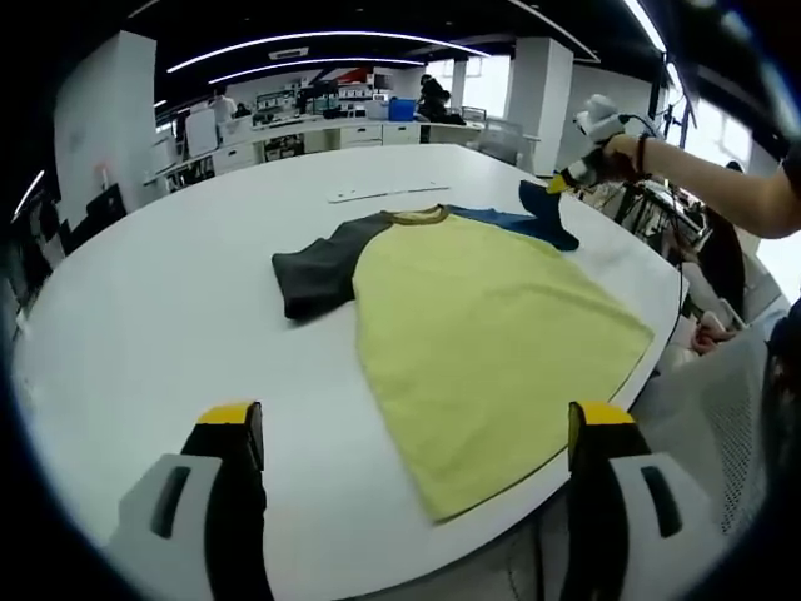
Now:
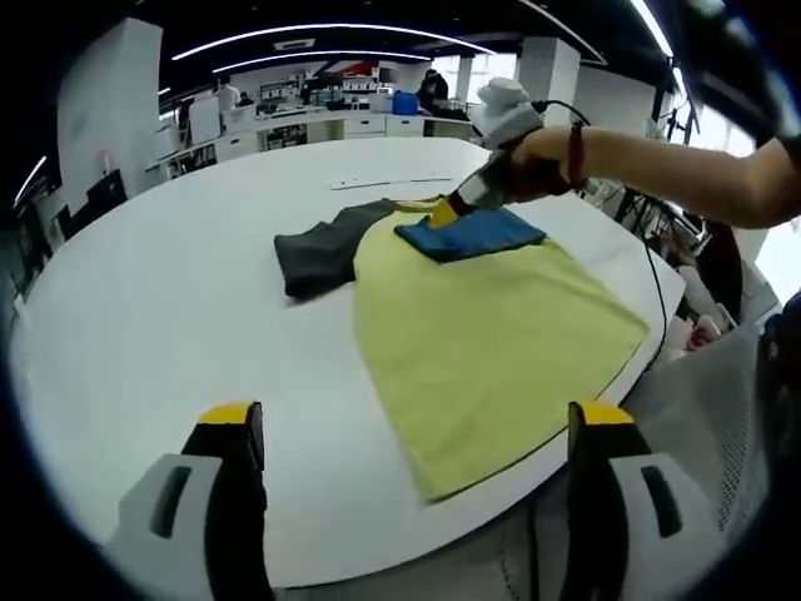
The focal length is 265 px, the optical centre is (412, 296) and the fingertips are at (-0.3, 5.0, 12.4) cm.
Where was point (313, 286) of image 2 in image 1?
[312, 307]
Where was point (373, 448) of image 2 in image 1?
[376, 468]
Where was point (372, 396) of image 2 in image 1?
[375, 416]
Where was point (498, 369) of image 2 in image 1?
[501, 386]
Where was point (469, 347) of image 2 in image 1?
[472, 364]
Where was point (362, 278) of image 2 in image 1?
[362, 297]
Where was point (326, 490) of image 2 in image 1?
[330, 509]
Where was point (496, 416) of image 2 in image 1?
[500, 434]
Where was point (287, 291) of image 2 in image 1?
[286, 312]
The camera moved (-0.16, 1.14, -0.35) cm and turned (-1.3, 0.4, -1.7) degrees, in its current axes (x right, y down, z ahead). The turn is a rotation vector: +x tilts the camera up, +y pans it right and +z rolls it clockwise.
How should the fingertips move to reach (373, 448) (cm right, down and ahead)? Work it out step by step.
Match in image 1: (376, 468)
Lens distortion: too large to triangulate
Depth by eye ≈ 16.7 cm
Right of the camera ≈ -2.8 cm
Down from the camera ≈ 11.0 cm
From the fingertips = (right, down, depth) − fingertips = (-2.8, 11.0, 16.7) − (-0.3, 5.0, 12.4) = (-2.5, 6.0, 4.3) cm
Between the fingers? no
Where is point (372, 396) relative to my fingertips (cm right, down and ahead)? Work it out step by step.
Match in image 1: (375, 416)
Lens distortion: too large to triangulate
Depth by eye ≈ 19.8 cm
Right of the camera ≈ -3.2 cm
Down from the camera ≈ 7.9 cm
From the fingertips = (right, down, depth) − fingertips = (-3.2, 7.9, 19.8) − (-0.3, 5.0, 12.4) = (-2.9, 2.9, 7.4) cm
Between the fingers? no
